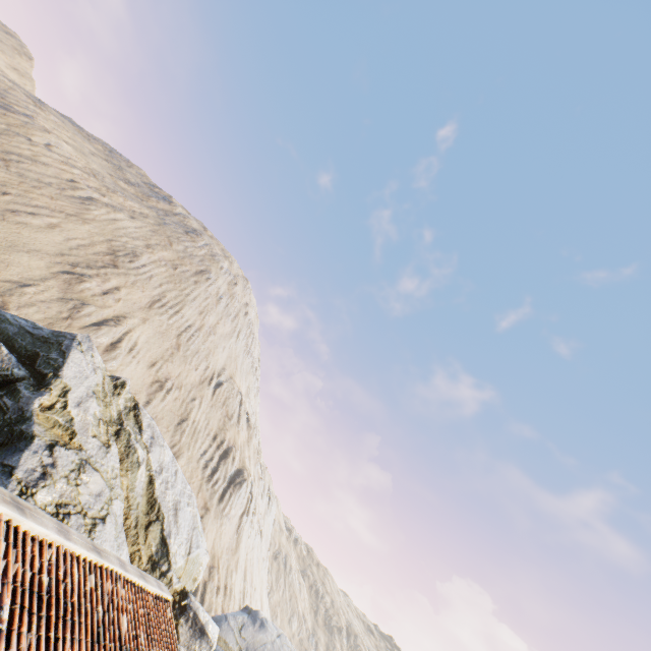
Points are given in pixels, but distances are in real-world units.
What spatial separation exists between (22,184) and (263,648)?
44.8 m

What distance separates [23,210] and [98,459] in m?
32.6

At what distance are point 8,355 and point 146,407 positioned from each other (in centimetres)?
2414

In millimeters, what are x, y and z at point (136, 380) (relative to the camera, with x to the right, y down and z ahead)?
(-19909, 5849, 34344)

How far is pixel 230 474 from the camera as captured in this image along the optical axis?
41.7 meters

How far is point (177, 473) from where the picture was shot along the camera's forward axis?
54.3ft

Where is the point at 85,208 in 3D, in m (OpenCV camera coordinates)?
(-29.51, -14.47, 40.09)

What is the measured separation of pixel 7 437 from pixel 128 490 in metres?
4.88

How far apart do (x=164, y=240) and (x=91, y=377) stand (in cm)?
4695

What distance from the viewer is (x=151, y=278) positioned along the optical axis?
148 feet

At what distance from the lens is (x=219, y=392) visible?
50625 millimetres

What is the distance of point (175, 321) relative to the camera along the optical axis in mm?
46438

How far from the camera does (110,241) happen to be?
136ft

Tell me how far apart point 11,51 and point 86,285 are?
82963mm

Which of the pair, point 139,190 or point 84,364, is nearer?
point 84,364

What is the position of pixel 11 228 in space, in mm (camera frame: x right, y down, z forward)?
(-27988, -8664, 29031)

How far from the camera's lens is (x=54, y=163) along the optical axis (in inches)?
1572

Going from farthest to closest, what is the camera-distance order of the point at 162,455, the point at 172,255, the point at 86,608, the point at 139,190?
the point at 139,190 → the point at 172,255 → the point at 162,455 → the point at 86,608

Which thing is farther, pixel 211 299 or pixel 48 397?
pixel 211 299

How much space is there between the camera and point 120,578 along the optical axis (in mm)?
6004

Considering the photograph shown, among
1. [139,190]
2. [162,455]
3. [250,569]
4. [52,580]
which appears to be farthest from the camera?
[139,190]

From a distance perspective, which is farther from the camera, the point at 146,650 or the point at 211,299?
the point at 211,299

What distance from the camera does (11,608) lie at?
11.3 feet
